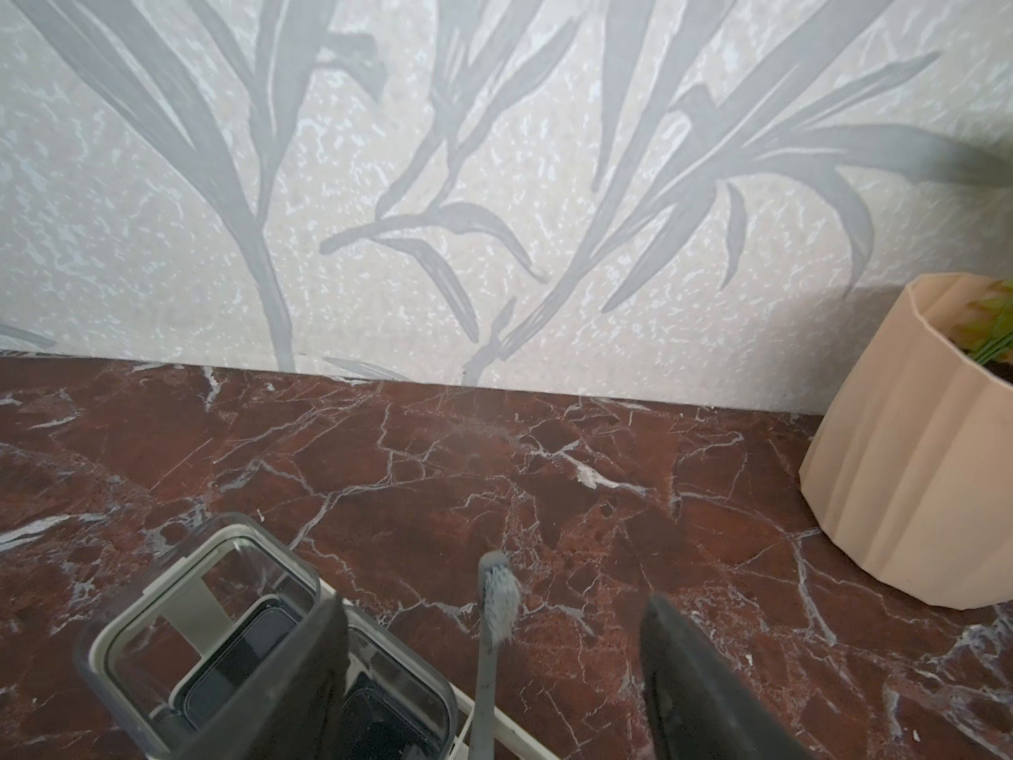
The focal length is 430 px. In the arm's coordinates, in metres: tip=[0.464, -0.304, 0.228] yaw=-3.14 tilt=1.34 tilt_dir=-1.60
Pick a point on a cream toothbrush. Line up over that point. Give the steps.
Cream toothbrush: pixel (497, 581)
Going straight down, the gripper lands at: (458, 744)
Offset right in the picture ≈ 0.005 m
Offset up in the picture ≈ 0.024 m
Picture right, in the arm's axes = (cos(yaw), sin(yaw)) = (cos(-3.14), sin(-3.14)) = (-1.000, -0.002)
Picture up, in the arm's axes = (-sin(yaw), cos(yaw)) = (0.002, -1.000)
Move = offset right × picture right + offset up × picture up = 0.005 × (-1.000, -0.002) + 0.024 × (0.002, -1.000) = (-0.005, -0.024) m
New position = tip + move = (0.464, -0.304) + (-0.005, -0.024) = (0.459, -0.328) m
Length of the move = √((-0.005)² + (-0.024)²) = 0.025 m
Lined up before the move (within 0.02 m)? 0.025 ≥ 0.02, so no
